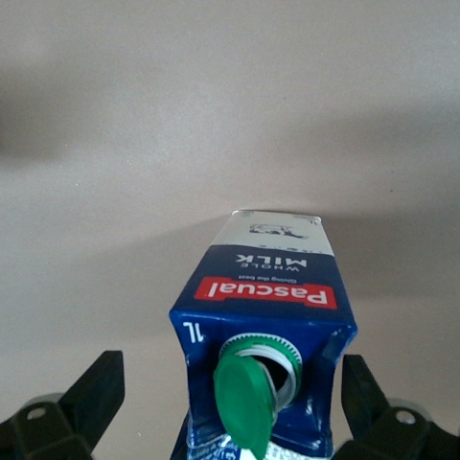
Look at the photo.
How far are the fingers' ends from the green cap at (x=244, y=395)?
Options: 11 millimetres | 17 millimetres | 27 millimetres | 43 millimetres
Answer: 43 millimetres
